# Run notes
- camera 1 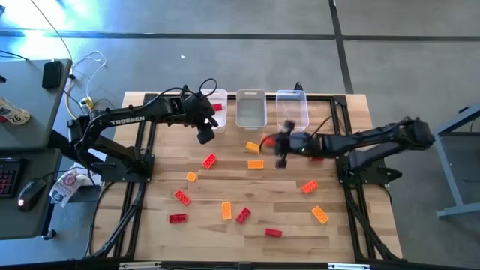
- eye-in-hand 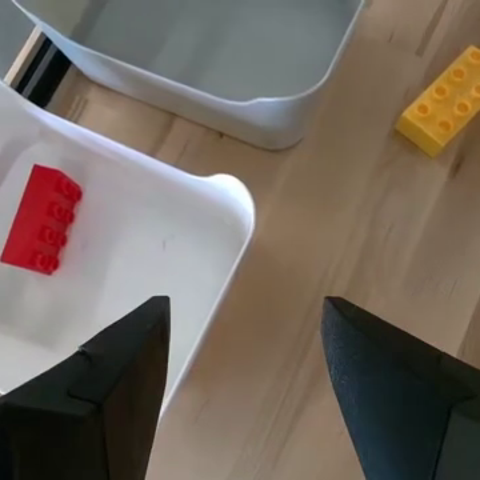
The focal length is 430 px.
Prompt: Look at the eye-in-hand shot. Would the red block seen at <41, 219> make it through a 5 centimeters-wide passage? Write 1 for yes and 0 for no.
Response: 1

